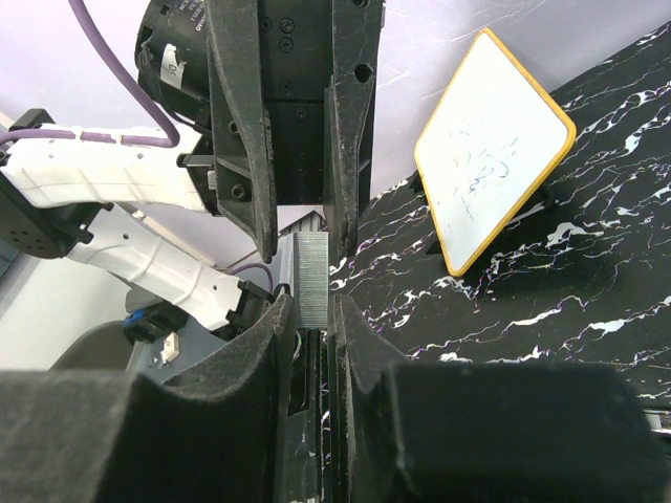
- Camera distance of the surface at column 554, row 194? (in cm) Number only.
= 51.0
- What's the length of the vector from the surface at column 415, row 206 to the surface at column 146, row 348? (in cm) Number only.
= 70.3
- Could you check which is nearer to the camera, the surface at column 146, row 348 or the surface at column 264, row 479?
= surface at column 264, row 479
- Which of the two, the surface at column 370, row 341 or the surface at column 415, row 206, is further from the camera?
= surface at column 415, row 206
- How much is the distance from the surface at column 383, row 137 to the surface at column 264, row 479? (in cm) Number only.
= 69.9
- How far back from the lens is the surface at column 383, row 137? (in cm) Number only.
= 71.9
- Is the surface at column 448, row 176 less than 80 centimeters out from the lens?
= yes
